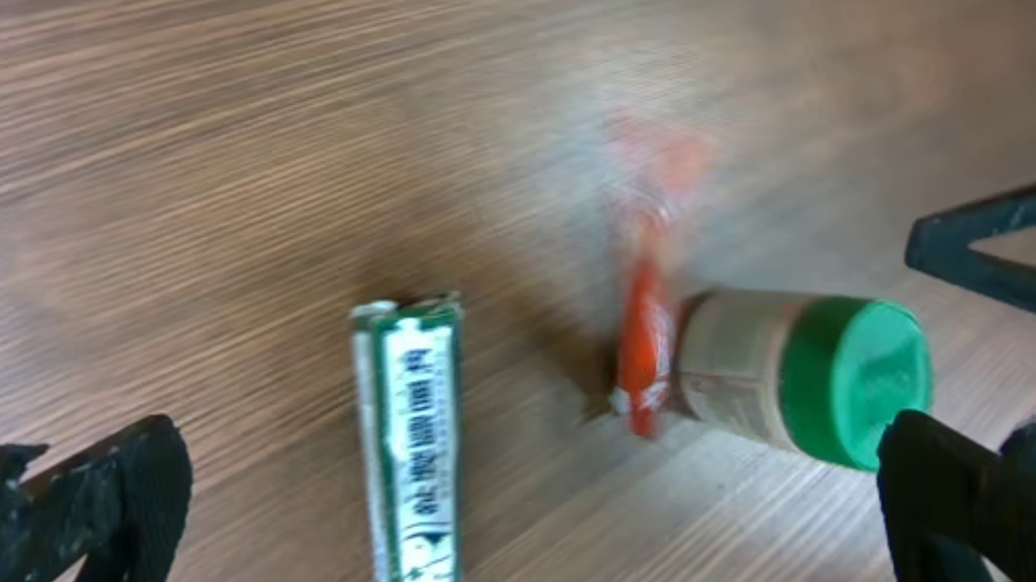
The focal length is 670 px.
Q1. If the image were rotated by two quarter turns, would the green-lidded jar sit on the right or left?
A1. Left

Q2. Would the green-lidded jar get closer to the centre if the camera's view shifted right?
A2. Yes

